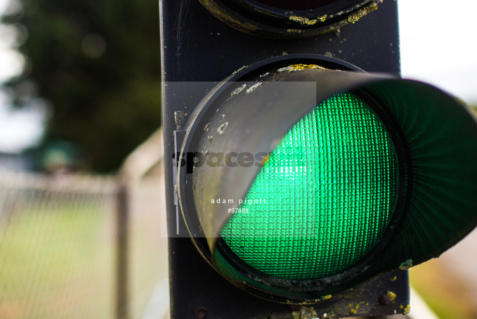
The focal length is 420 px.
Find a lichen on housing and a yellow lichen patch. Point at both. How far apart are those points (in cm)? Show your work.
Lichen on housing: at (303, 20), depth ≈ 40.6 cm
Yellow lichen patch: at (298, 67), depth ≈ 40.0 cm
Gap in the image plane ≈ 4.7 cm
Depth gap = 40.6 - 40.0 = 0.6 cm
Straight-line distance = sqrt(gap in the image plane^2 + depth gap^2) = sqrt(4.7^2 + 0.6^2) = 4.7 cm
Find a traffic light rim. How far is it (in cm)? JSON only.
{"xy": [292, 285], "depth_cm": 42.6}
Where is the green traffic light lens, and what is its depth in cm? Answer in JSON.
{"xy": [319, 195], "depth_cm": 40.5}
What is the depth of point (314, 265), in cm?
42.6
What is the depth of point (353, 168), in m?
0.411
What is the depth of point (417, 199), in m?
0.435
